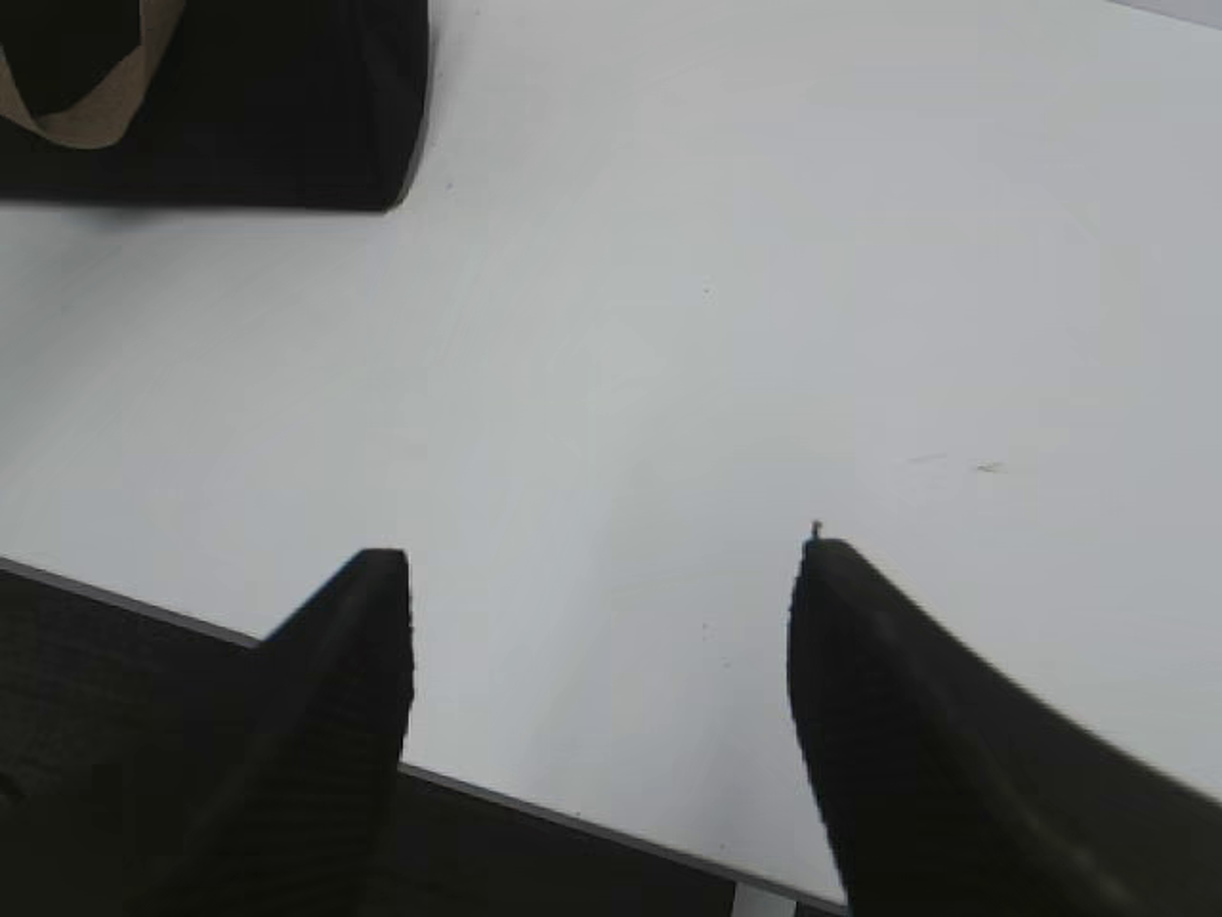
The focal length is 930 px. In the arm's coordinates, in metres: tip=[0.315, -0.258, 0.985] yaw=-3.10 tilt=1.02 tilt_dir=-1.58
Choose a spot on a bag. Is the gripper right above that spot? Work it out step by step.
Bag: at (231, 104)
Where the gripper would land: (545, 886)
Gap right in the image ≈ -0.142 m
Gap up in the image ≈ 0.294 m
Image right, in the arm's axes = (cos(yaw), sin(yaw)) = (cos(-3.10), sin(-3.10)) = (-0.999, -0.042)
Image up, in the arm's axes = (-sin(yaw), cos(yaw)) = (0.042, -0.999)
Move = gap right × image right + gap up × image up = -0.142 × (-0.999, -0.042) + 0.294 × (0.042, -0.999) = (0.154, -0.288) m
Target = tip + move = (0.315, -0.258) + (0.154, -0.288) = (0.469, -0.546) m
Distance to move = √(0.154² + (-0.288)²) = 0.327 m
Lined up (within 0.02 m)? 0.327 ≥ 0.02, so no
